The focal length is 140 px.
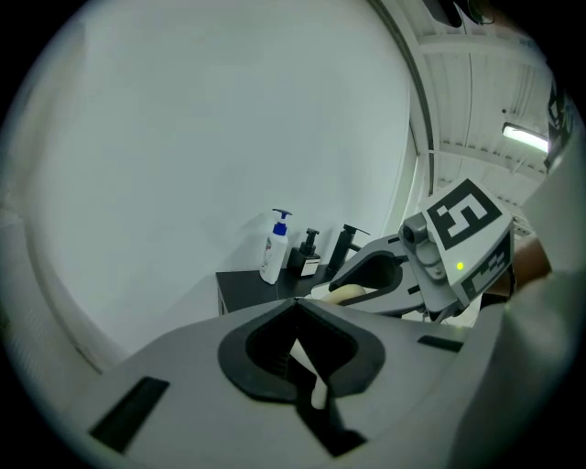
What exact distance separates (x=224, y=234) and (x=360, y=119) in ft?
2.036

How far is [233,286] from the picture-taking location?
26.4 centimetres

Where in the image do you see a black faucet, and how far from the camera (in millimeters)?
(348, 242), 472 millimeters

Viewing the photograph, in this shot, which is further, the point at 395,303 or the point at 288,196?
the point at 288,196

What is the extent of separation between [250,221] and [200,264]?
15.2 centimetres

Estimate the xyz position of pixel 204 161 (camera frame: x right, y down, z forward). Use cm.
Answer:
(-16.8, -13.4, 21.7)

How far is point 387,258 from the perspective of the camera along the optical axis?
145 millimetres

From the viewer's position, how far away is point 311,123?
316 mm

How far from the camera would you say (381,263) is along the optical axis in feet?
0.518

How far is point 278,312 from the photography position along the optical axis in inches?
3.35

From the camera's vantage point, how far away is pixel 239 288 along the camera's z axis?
0.867 ft

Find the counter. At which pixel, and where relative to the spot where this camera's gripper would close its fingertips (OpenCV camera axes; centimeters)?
[246,289], offset (-10.6, 6.6, 15.8)

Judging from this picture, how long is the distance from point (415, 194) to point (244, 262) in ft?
9.038

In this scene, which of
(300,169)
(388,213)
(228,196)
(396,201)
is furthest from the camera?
(396,201)

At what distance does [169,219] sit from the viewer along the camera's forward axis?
210 mm

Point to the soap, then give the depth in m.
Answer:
(348,293), 0.154 m

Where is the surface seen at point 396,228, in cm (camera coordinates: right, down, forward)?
(156.8, -6.5, 184.6)

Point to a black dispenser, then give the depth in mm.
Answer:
(310,252), 394 mm

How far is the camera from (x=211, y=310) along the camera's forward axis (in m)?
0.317

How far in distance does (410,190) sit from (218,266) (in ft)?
9.203

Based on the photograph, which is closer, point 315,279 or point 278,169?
point 278,169
